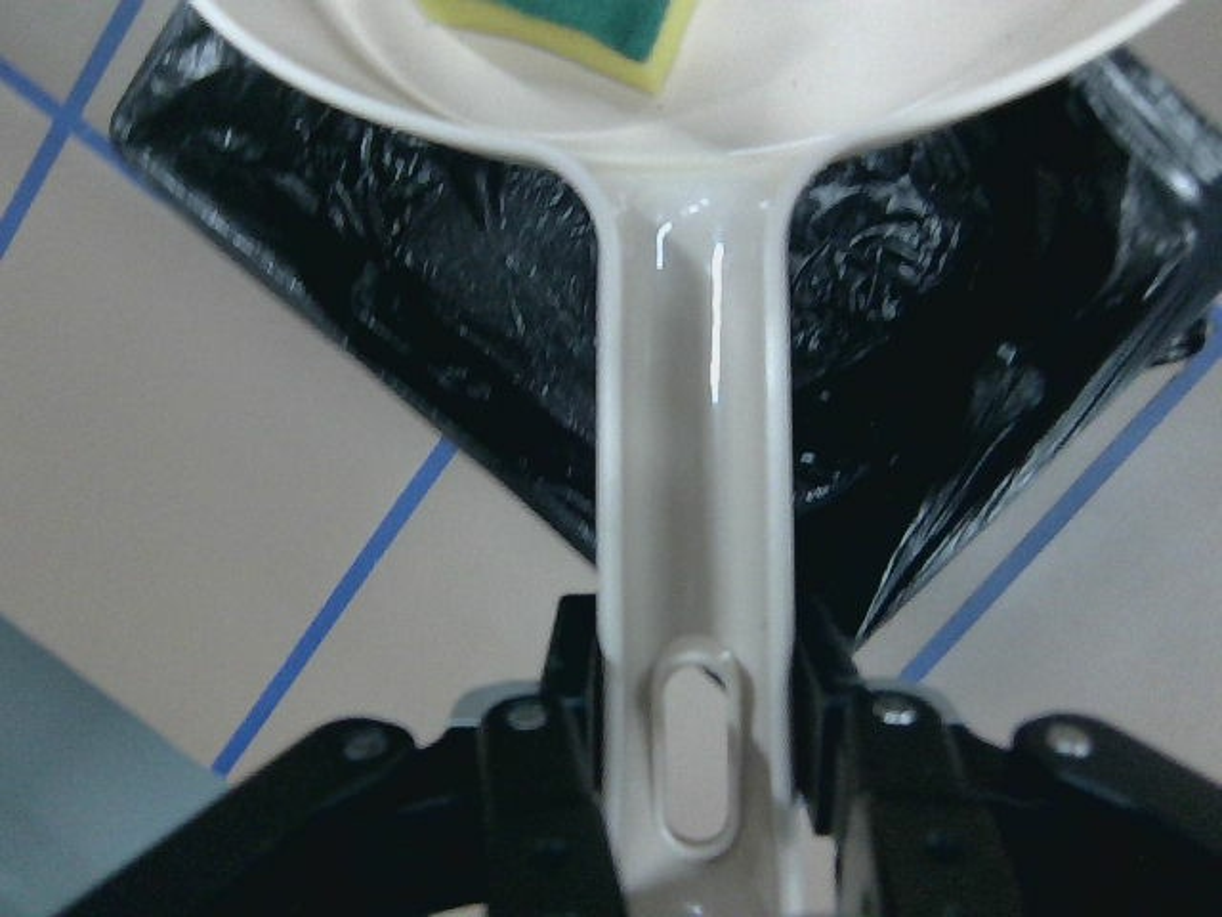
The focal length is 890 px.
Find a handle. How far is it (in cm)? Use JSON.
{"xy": [694, 295], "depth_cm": 14.8}
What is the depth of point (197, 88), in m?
0.320
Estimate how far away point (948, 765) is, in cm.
9.9
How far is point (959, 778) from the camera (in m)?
0.096
